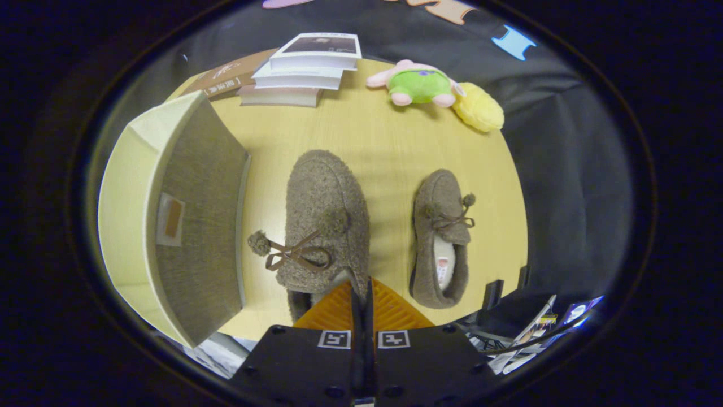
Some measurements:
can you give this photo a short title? gripper reaching for a fuzzy shoe
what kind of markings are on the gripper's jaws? they have small square black and white tags on them.
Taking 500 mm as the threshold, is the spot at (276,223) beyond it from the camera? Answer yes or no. no
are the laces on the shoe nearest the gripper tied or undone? they're tied in a bow.
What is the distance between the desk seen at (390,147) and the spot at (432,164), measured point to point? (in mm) ~93 mm
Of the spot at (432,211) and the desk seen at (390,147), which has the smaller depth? The spot at (432,211) is closest.
